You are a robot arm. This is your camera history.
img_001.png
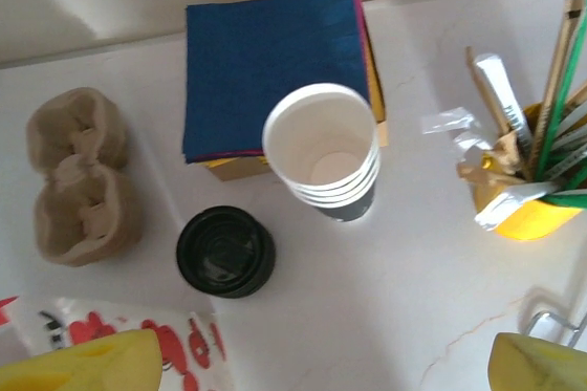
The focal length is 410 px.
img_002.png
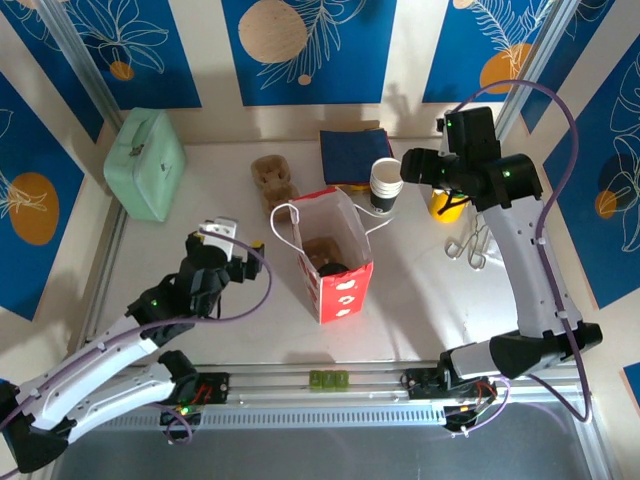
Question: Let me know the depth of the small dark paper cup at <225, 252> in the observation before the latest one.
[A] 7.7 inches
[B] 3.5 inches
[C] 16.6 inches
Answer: C

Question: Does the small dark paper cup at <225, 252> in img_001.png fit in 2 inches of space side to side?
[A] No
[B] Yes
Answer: A

